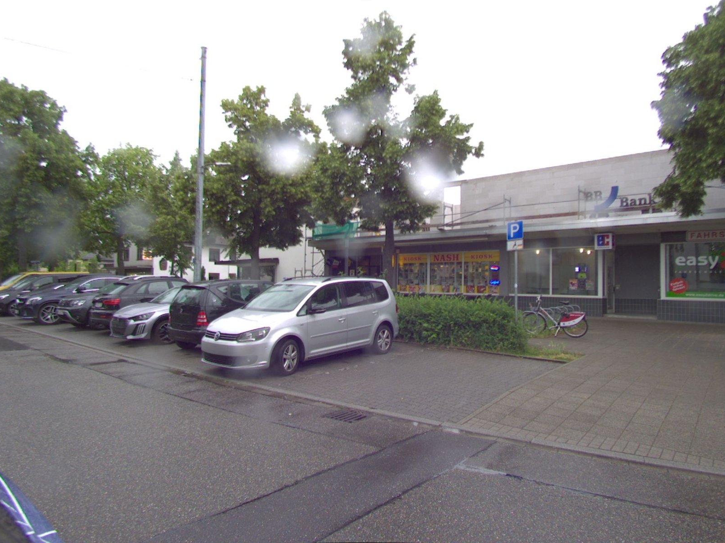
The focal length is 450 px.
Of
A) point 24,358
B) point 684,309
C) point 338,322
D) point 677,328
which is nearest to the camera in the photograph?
point 338,322

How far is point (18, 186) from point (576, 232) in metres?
30.0

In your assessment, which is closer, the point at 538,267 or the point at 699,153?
the point at 699,153

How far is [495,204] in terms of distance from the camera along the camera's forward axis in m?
21.0

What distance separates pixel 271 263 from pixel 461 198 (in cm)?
1910

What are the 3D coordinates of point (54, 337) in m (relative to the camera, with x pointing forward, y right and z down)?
(12.94, -8.74, 1.83)

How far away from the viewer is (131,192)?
109 feet

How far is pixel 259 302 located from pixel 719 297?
16.2 meters

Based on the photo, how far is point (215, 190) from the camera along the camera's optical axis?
66.2ft

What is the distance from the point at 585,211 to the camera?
17737 mm

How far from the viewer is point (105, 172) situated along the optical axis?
33894 mm

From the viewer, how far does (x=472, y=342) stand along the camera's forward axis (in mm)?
10206

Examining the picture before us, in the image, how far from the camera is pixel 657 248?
18291 millimetres

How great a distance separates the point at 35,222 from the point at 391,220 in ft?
72.7

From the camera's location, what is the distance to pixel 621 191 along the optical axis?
690 inches

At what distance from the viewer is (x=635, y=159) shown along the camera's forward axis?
680 inches

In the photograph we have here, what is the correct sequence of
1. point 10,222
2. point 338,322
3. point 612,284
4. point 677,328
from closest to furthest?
point 338,322, point 677,328, point 612,284, point 10,222

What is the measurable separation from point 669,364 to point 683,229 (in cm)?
1055

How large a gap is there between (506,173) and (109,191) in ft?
93.5

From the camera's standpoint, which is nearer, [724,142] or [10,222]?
[724,142]

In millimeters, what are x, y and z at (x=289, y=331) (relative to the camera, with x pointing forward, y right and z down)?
(7599, -1228, 974)

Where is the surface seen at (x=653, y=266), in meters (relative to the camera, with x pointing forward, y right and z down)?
(18.42, 11.97, -0.20)

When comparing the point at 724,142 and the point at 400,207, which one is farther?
the point at 400,207
